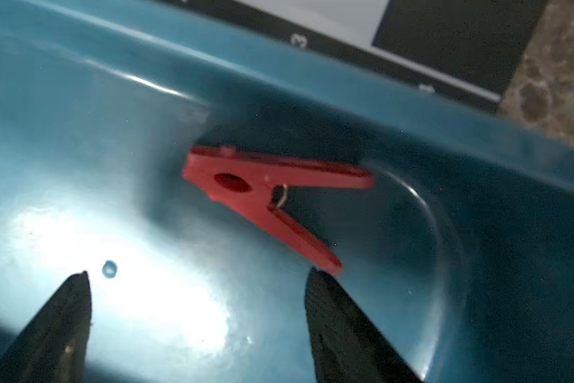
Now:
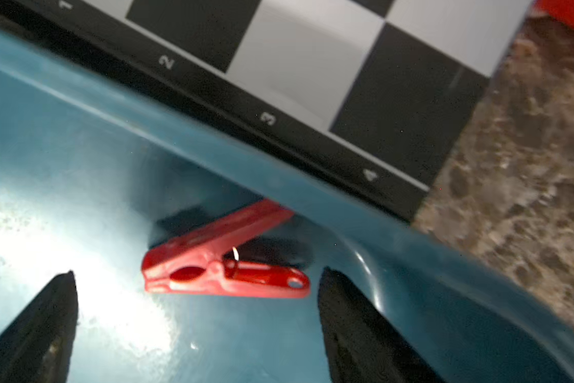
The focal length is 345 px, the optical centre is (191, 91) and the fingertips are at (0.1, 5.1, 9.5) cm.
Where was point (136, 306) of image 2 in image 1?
[178, 274]
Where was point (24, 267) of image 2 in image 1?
[61, 242]
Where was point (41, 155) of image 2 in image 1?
[68, 125]
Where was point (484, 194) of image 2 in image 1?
[567, 112]
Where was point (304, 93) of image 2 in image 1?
[338, 7]
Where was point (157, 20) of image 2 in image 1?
out of view
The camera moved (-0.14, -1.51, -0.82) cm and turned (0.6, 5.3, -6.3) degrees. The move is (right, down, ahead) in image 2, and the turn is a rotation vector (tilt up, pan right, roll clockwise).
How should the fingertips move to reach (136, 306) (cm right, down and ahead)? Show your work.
Same point in image 1: (178, 274)
Lens distortion: small, but non-square pixels can throw off triangulation
Estimated depth ≈ 12.6 cm
Right of the camera ≈ -2.0 cm
Down from the camera ≈ 7.3 cm
Offset = (right, down, depth) − fingertips = (-2.0, 7.3, 12.6) − (0.1, 5.1, 9.5) = (-2.1, 2.2, 3.1) cm
Between the fingers? no
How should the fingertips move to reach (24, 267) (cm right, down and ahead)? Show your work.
Same point in image 1: (61, 242)
Lens distortion: small
With the camera's turn undone = (61, 242) rotated by (-0.6, -5.3, 6.3) degrees = (5, 235)
Shift in y = 235 − 267 = -32 px
Pixels from centre = 235 − 91 = 144 px
Depth = (focal length × move down − pixels from centre × move ahead) / shift = (345 × (-1.51) − 144 × (-0.82)) / (-32) = (-520.95 − (-118.08)) / (-32) = -402.87 / (-32) = 12.6 cm
Right of the camera ≈ -6.1 cm
Down from the camera ≈ 6.0 cm
Offset = (right, down, depth) − fingertips = (-6.1, 6.0, 12.6) − (0.1, 5.1, 9.5) = (-6.2, 0.9, 3.1) cm
Between the fingers? no
